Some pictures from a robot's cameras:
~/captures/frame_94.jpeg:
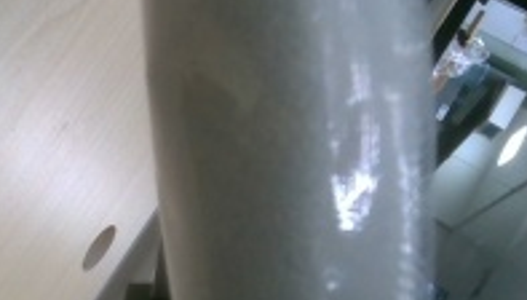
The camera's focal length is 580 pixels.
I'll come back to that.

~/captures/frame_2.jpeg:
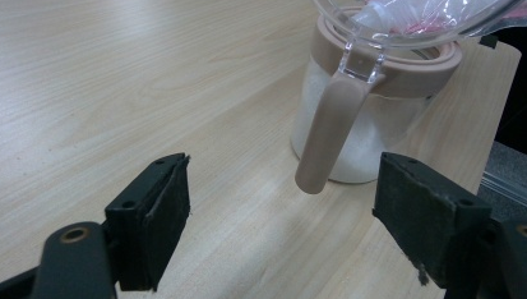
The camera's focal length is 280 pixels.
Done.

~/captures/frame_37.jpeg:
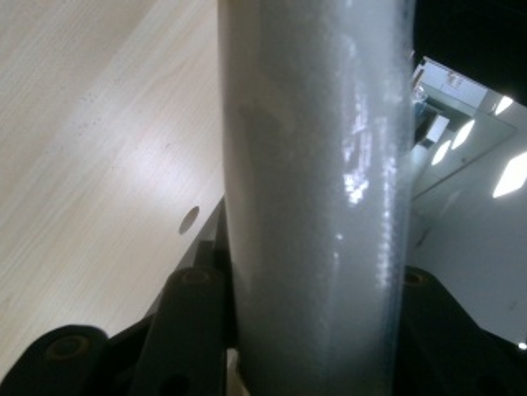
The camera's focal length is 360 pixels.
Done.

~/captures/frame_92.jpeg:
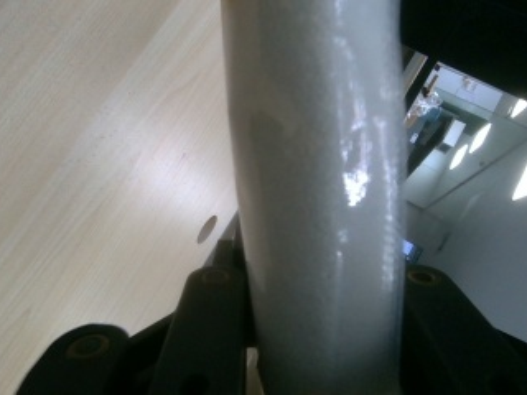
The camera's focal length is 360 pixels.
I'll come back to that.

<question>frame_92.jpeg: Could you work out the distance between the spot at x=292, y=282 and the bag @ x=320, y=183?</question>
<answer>18 millimeters</answer>
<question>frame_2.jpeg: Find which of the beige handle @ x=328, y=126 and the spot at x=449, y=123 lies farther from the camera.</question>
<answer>the spot at x=449, y=123</answer>
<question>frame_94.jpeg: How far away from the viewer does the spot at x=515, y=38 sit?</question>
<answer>3955 millimeters</answer>
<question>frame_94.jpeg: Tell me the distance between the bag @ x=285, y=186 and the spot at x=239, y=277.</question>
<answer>11 millimeters</answer>
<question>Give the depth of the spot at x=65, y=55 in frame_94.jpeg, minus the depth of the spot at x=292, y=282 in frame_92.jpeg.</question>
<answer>263 millimeters</answer>
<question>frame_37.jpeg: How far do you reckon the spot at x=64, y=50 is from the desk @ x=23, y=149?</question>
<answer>64 millimeters</answer>
